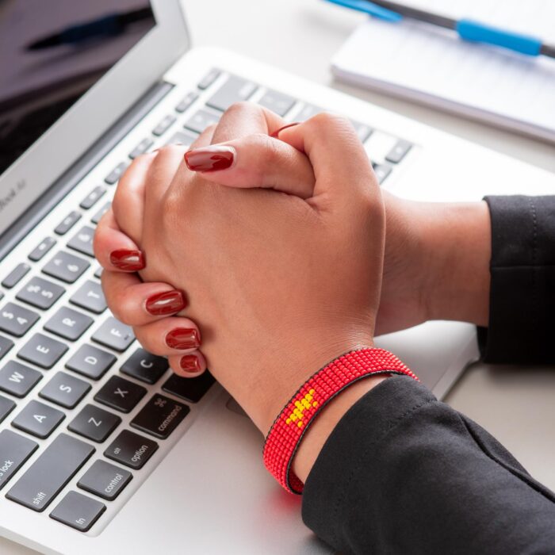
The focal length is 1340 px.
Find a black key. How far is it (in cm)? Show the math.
Location: (51, 472)
Edges: (19, 503), (83, 442)
Span in the image = √((83 - 19)² + (503 - 442)²) = 88 px
Physical span ≈ 3.3 cm
Depth = focal length · physical span / span in the image = 1340 · 3.3 / 88 = 50.2 cm
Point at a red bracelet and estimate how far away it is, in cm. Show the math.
Location: (315, 403)
Edges: (265, 463), (374, 349)
Span in the image = √((374 - 265)² + (463 - 349)²) = 158 px
Physical span ≈ 5.9 cm
Depth = focal length · physical span / span in the image = 1340 · 5.9 / 158 = 50.0 cm
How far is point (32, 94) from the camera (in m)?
0.588
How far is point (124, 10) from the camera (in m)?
0.627
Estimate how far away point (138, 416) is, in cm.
52.4
